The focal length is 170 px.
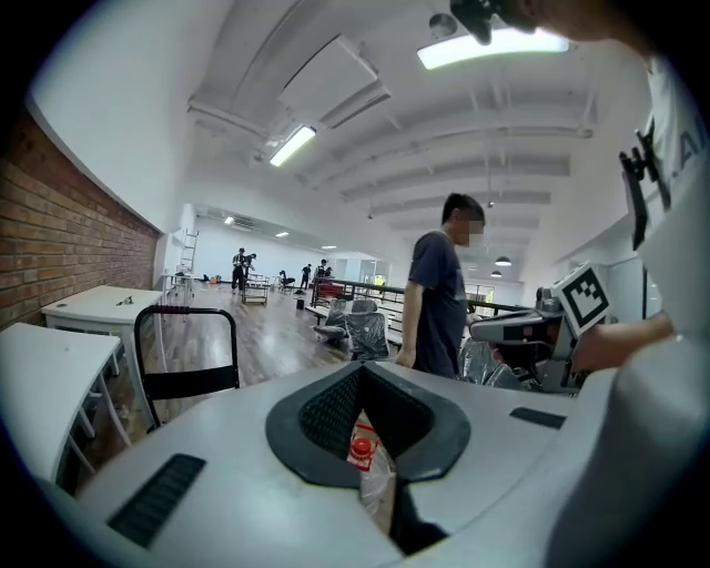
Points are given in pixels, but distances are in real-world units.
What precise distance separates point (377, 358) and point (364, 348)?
8.25 inches

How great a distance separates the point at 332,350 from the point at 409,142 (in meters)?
3.525

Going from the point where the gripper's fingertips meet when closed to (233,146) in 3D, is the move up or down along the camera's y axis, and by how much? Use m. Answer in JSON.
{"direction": "up", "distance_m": 2.644}

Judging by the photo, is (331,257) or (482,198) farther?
(331,257)

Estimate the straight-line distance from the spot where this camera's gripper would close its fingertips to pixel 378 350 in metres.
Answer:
1.950

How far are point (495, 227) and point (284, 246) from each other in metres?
7.079

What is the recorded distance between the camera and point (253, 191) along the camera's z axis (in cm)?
299.4

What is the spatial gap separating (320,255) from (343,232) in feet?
4.232

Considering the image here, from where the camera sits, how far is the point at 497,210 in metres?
3.660

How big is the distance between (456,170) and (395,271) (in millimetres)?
3560

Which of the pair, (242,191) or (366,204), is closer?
(242,191)

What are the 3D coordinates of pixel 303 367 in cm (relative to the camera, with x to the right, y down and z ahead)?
(-64.2, 97.7, 174.0)

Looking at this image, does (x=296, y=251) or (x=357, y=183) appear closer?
(x=357, y=183)

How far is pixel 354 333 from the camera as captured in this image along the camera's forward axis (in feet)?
6.108

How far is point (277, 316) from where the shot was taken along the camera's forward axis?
351.4cm

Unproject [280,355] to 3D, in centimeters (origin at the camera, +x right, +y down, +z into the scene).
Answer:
(-99.8, 92.0, 189.0)

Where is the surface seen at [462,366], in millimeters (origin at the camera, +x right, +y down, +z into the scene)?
(998, 822, 1382)

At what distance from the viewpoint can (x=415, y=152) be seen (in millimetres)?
2399

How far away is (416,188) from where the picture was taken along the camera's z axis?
388.0cm

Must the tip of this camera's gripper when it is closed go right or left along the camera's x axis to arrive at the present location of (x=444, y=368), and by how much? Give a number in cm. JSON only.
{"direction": "right", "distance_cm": 37.4}

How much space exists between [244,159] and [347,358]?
431.3 cm

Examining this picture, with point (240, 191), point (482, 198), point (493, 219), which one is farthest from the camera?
point (493, 219)

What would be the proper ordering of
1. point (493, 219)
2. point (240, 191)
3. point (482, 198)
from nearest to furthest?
point (240, 191) → point (482, 198) → point (493, 219)

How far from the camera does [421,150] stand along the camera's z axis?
7.597ft

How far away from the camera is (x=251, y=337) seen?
217.8cm

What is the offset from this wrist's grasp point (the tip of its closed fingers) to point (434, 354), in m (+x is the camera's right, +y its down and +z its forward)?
(0.316, 0.259, 0.548)

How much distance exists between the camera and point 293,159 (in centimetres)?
290.2
